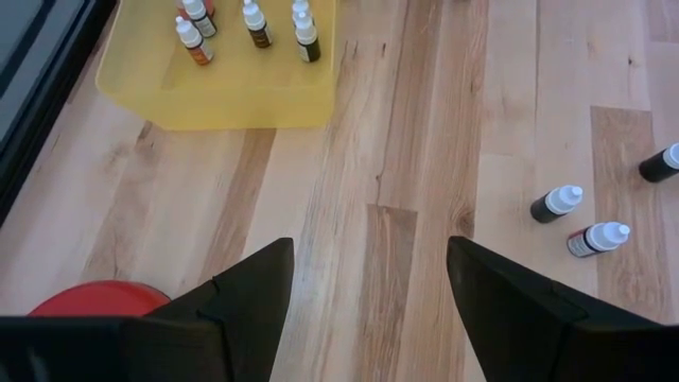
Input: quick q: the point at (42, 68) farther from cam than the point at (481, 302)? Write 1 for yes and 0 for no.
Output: 1
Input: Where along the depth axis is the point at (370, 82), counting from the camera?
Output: It's roughly 31.4 centimeters from the lens.
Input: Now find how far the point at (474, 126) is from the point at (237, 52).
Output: About 23.8 centimeters, straight-line.
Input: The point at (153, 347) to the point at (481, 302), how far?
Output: Looks like 7.2 centimeters.
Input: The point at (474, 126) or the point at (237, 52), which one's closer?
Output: The point at (474, 126).
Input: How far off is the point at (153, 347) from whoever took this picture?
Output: Approximately 4.1 centimeters.
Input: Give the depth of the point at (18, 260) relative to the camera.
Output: 28.9 centimeters, roughly.
